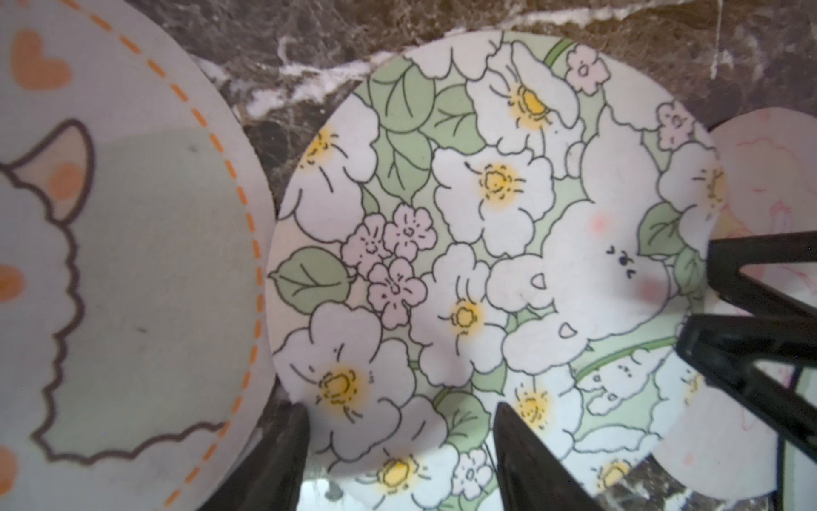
tool tip to the floral coaster near column 486, row 265 along axis (m): 0.030
the floral coaster near column 486, row 265 in-plane gripper correction (m; use signs: + is right and up): +0.031, +0.037
